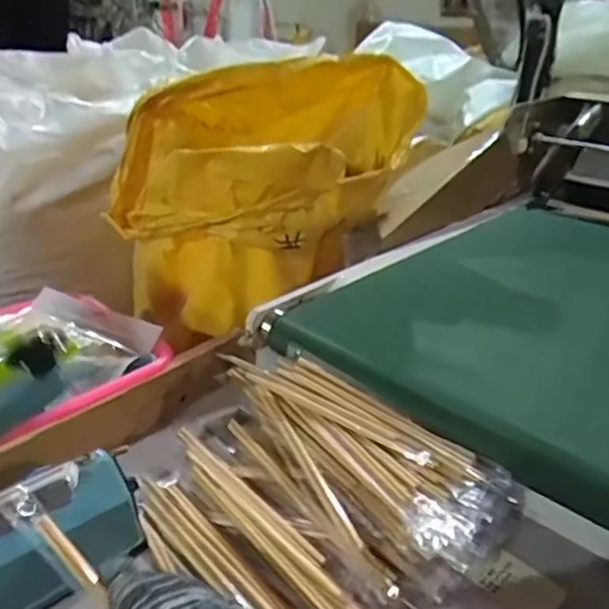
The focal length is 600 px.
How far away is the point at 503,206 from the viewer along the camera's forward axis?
1.000 metres

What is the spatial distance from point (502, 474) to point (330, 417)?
155 millimetres

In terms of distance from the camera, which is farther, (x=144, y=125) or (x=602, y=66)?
(x=602, y=66)

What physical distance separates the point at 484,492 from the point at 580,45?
2.028 m

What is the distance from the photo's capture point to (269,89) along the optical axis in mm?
937

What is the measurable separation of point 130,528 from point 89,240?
709 mm

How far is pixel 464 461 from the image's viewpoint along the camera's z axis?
0.494m

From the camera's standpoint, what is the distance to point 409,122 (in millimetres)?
906

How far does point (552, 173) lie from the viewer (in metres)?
1.057

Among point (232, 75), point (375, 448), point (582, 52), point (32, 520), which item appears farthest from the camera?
point (582, 52)

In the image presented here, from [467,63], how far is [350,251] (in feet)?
2.067

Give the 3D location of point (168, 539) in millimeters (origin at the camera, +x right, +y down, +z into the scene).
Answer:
(-116, 200, 509)

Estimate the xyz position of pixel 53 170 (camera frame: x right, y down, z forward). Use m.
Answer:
(-0.392, -0.209, 0.930)

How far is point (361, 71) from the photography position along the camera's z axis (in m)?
0.849

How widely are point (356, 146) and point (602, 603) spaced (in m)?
0.717

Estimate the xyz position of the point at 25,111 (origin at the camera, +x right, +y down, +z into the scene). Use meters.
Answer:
(-0.438, -0.304, 0.936)

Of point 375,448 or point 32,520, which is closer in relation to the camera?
point 32,520

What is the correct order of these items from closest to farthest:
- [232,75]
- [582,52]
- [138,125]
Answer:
1. [138,125]
2. [232,75]
3. [582,52]

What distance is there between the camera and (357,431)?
1.751 ft

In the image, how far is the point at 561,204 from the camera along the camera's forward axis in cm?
99.4

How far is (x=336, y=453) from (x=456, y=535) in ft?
0.395

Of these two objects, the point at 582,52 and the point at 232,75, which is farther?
the point at 582,52

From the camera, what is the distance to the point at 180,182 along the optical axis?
703 millimetres
